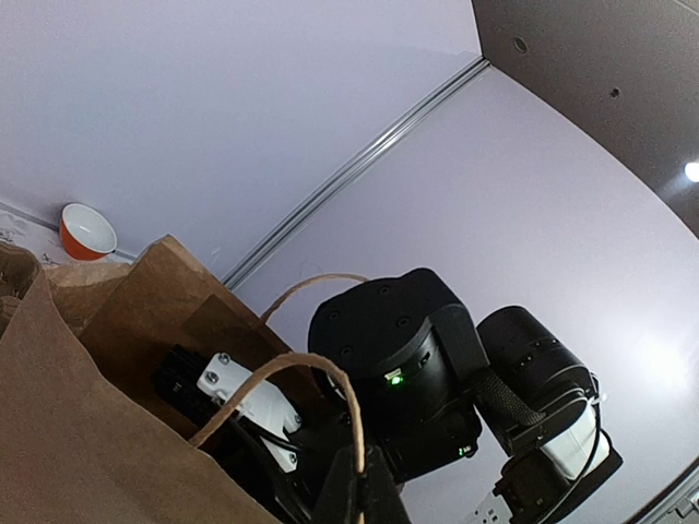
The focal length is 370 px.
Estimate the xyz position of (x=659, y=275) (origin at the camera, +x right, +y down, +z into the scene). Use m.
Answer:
(0.614, 0.013, 0.575)

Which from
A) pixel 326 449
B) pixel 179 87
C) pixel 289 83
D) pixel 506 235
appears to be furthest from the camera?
pixel 506 235

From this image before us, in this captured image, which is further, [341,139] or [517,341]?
[341,139]

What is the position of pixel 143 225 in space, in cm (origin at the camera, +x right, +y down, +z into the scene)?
(-43.3, -8.9, 66.2)

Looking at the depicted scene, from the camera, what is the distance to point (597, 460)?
0.928 ft

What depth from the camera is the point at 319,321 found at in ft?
0.575

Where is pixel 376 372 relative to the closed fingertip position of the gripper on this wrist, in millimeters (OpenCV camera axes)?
(7, -12, 51)

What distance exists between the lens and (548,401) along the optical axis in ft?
0.567

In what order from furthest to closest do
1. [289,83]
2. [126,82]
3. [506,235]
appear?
[506,235] > [289,83] > [126,82]

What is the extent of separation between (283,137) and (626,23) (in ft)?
6.013

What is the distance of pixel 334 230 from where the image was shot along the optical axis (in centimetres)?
88.7

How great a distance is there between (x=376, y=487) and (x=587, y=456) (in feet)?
1.039

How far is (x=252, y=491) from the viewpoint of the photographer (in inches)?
6.66

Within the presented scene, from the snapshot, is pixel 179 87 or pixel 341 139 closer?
pixel 179 87

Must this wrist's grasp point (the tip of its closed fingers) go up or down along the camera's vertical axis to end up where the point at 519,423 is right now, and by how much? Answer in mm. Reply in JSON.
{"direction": "down", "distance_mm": 28}

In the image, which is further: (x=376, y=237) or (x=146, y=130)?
(x=376, y=237)

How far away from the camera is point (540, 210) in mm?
712

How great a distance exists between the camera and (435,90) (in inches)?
33.98

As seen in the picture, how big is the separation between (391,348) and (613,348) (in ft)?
2.168

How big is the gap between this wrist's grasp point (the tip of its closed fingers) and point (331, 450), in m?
0.111

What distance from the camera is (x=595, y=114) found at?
1.777 meters

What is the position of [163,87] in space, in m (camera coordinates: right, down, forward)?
(-0.315, -0.295, 0.495)

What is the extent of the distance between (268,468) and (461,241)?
2.188 ft

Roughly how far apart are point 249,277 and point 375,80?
0.584 metres

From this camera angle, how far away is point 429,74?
816 millimetres

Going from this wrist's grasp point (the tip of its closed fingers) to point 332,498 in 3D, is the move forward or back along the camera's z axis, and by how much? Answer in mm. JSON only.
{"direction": "back", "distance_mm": 26}

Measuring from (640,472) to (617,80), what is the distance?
195.4cm
